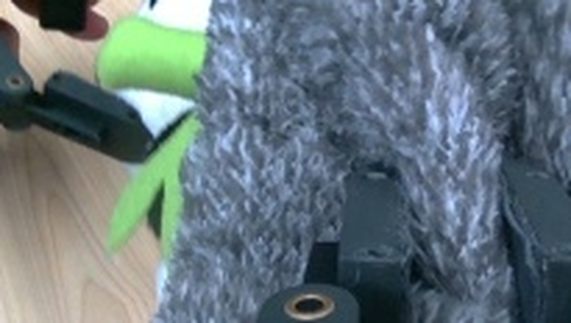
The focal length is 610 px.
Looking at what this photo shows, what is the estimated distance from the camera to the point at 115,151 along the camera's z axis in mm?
221

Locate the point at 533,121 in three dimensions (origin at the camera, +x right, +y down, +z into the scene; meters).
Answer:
(0.044, -0.007, 0.102)

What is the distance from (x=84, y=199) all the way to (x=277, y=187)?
0.721 feet

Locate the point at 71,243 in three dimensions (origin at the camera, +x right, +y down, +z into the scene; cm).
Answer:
(-9.5, 3.8, 29.6)

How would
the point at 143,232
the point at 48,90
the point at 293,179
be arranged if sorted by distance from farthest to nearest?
the point at 143,232, the point at 48,90, the point at 293,179

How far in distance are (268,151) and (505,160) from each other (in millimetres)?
42

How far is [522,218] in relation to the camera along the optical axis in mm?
81

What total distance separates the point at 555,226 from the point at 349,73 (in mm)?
45

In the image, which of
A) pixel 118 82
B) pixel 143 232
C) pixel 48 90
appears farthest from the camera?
pixel 143 232

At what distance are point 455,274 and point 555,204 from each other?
18mm

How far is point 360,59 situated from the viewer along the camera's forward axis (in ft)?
0.380

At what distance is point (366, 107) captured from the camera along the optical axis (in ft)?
0.333

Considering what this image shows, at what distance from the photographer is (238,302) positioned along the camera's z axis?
104mm

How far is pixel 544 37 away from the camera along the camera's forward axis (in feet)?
0.322

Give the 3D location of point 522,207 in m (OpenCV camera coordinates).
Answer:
(0.034, 0.007, 0.083)

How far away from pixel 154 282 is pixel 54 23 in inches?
4.78

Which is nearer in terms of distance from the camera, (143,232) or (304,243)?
(304,243)

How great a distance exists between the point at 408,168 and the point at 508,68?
0.096ft

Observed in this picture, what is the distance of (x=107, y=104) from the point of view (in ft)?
0.692

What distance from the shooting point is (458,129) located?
0.301 feet

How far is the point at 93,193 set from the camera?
1.014ft

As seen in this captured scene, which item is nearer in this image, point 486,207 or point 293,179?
point 486,207
